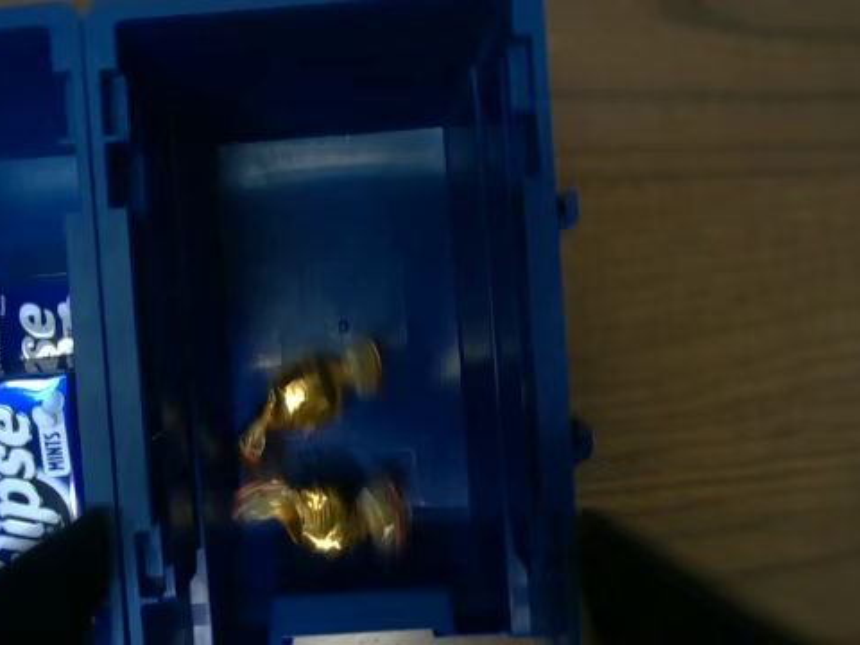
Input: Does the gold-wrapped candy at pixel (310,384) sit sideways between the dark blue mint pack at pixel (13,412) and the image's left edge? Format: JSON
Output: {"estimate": "no"}
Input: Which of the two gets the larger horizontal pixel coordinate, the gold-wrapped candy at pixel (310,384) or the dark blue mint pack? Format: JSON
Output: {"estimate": "the gold-wrapped candy"}
